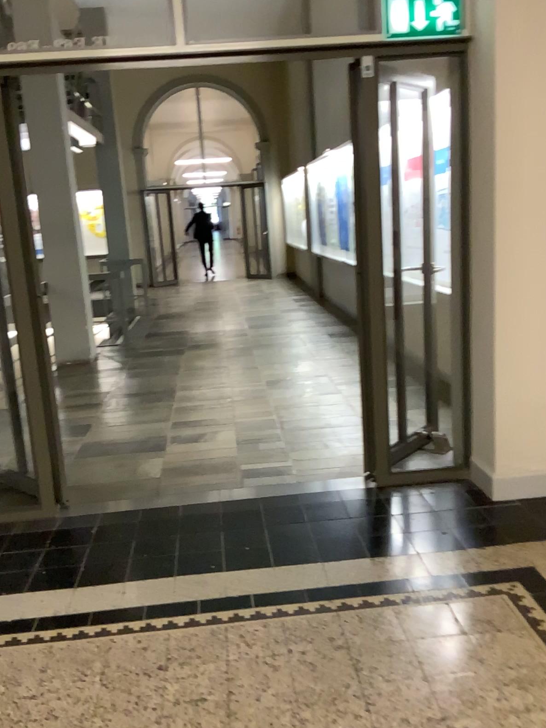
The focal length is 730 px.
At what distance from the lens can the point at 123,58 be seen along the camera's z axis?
131 inches

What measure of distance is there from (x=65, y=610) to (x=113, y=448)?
6.46 feet

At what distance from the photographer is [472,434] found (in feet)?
11.8

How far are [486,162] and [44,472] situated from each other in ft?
8.43

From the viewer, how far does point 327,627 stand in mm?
2550

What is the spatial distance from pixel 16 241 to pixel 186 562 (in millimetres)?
1713

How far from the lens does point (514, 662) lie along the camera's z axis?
228 cm

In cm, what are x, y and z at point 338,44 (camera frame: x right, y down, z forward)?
(30, -149, 341)

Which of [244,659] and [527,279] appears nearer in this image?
[244,659]

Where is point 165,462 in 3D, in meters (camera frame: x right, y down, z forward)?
(-0.64, 0.59, 4.37)

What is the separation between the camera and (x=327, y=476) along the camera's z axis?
13.0 feet

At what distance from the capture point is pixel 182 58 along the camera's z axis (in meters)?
3.37

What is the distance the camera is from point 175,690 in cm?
227

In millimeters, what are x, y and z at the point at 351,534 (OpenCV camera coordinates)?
(350, 759, 3256)

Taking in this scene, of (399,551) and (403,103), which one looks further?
(403,103)

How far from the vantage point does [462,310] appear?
3.91 meters

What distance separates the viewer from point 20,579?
3017 mm

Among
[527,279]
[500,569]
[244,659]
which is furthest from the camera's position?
[527,279]

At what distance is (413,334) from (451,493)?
93cm

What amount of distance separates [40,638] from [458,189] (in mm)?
2842

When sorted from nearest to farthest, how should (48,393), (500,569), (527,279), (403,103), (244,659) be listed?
(244,659) < (500,569) < (527,279) < (48,393) < (403,103)

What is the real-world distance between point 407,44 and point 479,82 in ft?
1.39
